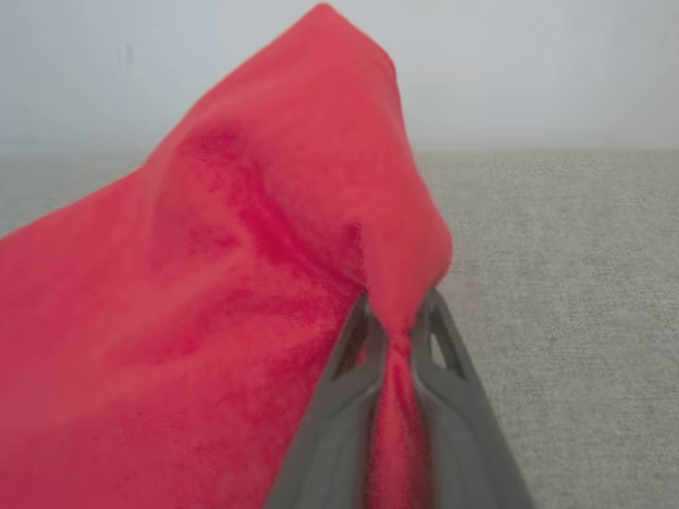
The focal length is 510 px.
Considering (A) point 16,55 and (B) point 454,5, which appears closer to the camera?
(B) point 454,5

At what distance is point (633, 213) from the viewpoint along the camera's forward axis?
0.223 metres

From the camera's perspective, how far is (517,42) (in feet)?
1.199

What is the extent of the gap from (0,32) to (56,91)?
0.051m

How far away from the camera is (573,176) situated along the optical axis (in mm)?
252

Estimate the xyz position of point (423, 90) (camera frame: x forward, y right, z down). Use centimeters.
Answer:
(40.0, 6.7, -12.9)

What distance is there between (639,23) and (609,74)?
3.9 cm

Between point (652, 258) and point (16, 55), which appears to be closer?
point (652, 258)

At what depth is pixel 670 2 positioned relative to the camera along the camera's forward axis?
330 millimetres

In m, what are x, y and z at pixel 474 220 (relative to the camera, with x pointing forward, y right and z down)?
(0.230, 0.063, -0.017)

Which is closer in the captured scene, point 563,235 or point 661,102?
point 563,235

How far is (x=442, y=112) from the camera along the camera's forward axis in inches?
16.07

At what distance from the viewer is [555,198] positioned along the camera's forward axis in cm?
23.8

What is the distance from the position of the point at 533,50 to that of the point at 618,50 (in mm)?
63

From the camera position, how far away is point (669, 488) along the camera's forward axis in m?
0.129

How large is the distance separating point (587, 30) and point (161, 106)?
0.335 m

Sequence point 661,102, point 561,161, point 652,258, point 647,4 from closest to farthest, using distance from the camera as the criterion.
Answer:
point 652,258 → point 561,161 → point 647,4 → point 661,102

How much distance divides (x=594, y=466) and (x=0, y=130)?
527 millimetres

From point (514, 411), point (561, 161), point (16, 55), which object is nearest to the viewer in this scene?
point (514, 411)

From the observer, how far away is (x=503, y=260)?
0.206m

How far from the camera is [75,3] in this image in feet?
1.313

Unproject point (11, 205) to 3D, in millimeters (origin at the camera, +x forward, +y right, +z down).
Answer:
(289, -168, -25)

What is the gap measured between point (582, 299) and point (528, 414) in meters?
0.058
